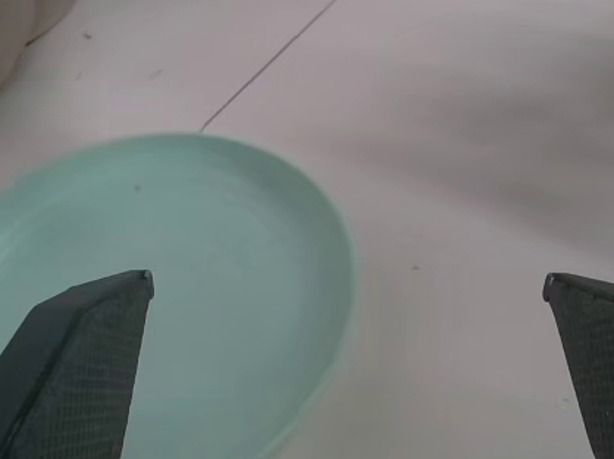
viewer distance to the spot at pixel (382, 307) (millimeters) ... 234
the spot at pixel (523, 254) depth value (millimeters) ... 246
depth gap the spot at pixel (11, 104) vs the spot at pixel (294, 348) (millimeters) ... 142
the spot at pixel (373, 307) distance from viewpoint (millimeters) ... 235
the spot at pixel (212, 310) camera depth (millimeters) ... 240
